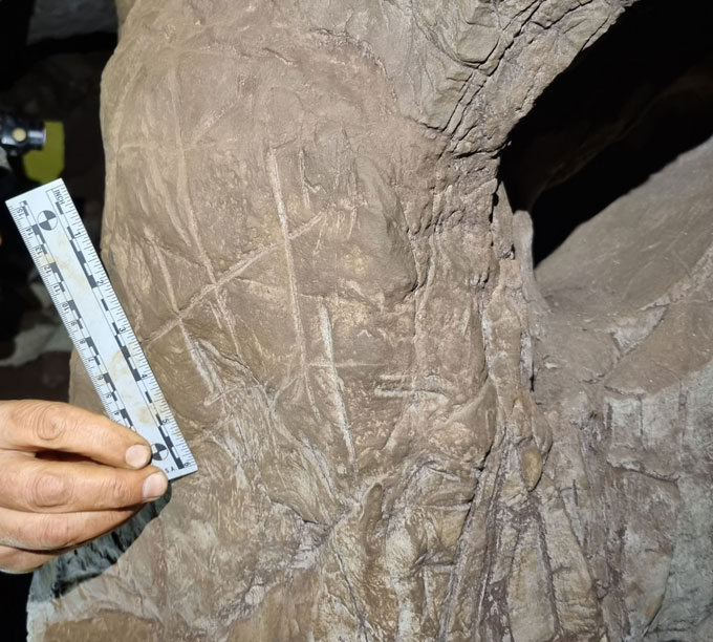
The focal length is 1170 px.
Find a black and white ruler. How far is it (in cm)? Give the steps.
Pixel: (99, 322)
Edges: (31, 190), (176, 477)
Apparent size = √((176 - 31)² + (477 - 190)²) = 322 px
Actual size ≈ 15.8 cm
Distance from the camera = focal length × actual size / apparent size = 1170 × 15.8 / 322 = 57.4 cm
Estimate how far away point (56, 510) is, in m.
0.51
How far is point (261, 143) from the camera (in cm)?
50.1
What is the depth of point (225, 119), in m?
0.51
